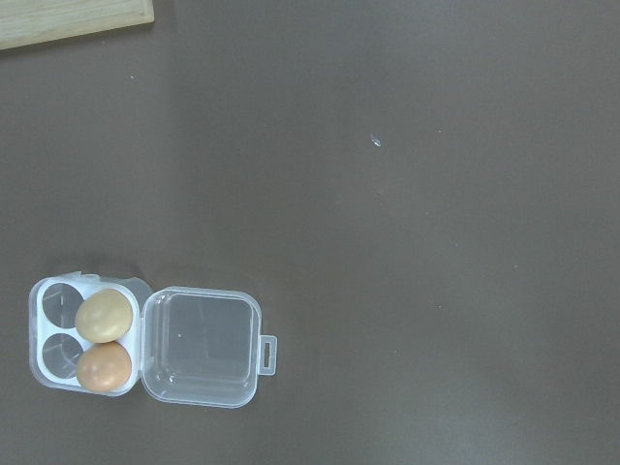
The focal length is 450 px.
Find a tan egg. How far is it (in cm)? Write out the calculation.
Position in the image: (104, 317)
Edge pixels: (90, 296), (117, 337)
Apparent size = sqrt((117 - 90)^2 + (337 - 296)^2) = 49 px
Real size: about 4.1 cm
Depth = focal length * real size / apparent size = 450 * 4.1 / 49 = 37.7 cm
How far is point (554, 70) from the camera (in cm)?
34.9
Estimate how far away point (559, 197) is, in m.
0.361
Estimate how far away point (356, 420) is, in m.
0.407
